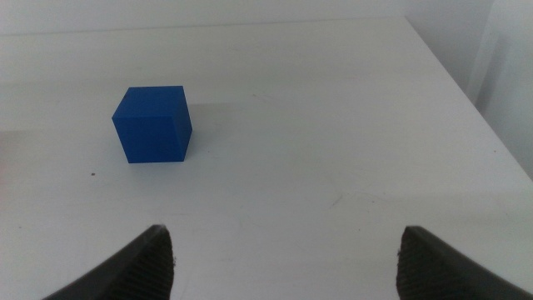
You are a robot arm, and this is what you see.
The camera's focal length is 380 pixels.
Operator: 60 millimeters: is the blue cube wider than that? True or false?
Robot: True
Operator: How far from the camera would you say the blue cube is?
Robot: 321 millimeters
